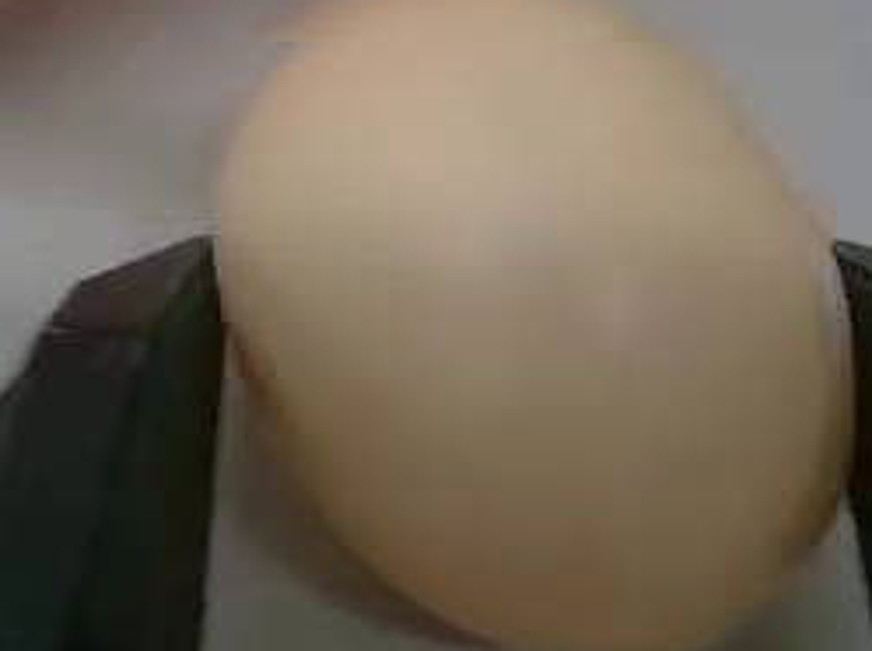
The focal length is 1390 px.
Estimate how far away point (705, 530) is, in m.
0.084
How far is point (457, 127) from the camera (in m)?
0.086
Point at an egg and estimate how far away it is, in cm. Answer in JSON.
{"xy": [541, 316], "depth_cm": 8.2}
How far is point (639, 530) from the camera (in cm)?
8.3
